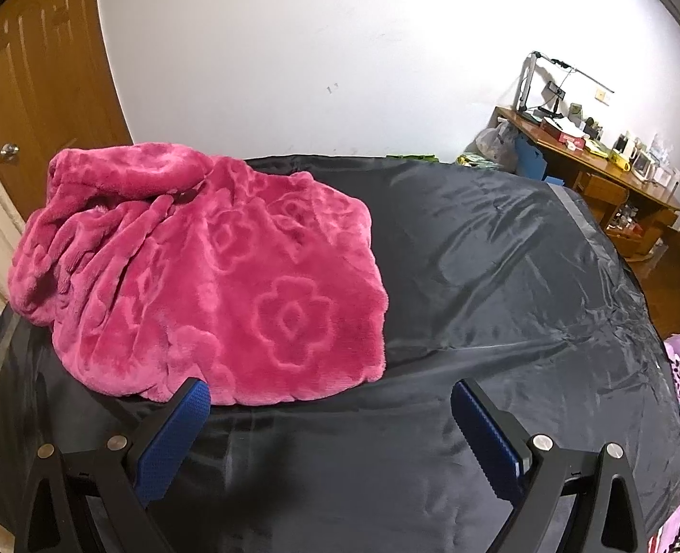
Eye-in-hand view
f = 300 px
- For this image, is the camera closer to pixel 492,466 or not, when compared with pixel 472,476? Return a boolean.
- True
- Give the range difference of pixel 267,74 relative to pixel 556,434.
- 952 mm.
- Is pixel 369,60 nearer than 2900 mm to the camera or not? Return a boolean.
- True
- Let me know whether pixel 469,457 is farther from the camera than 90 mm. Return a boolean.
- True
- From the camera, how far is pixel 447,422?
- 248 mm.
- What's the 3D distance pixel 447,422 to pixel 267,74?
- 1535 mm.
